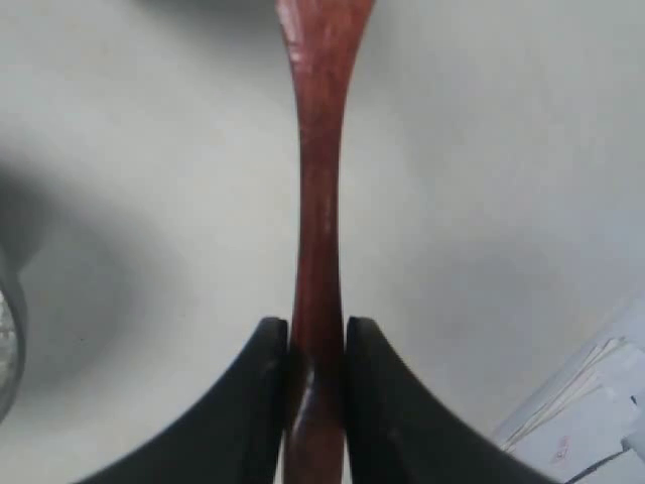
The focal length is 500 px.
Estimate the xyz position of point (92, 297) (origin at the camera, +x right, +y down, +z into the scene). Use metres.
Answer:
(-0.109, 0.036, 0.238)

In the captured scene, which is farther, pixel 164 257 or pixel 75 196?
pixel 164 257

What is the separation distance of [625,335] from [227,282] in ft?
1.287

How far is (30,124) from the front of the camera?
193 millimetres

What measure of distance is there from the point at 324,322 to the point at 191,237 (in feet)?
0.513

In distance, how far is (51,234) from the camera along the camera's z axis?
0.708 ft

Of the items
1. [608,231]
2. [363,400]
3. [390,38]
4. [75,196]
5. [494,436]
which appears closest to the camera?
[363,400]

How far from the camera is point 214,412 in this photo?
76 millimetres

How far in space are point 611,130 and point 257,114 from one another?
238mm

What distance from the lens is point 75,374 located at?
25.5cm

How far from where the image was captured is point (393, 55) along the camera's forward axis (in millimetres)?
239

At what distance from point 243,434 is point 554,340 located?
0.413m

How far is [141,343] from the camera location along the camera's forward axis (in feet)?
0.857

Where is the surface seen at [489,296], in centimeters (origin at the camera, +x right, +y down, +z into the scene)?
(12.1, 5.4, 35.9)

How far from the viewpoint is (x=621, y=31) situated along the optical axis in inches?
11.32

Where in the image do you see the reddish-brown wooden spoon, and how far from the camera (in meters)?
[318,193], 0.099 meters

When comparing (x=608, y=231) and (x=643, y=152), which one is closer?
(x=643, y=152)

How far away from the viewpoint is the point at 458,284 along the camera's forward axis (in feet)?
1.113
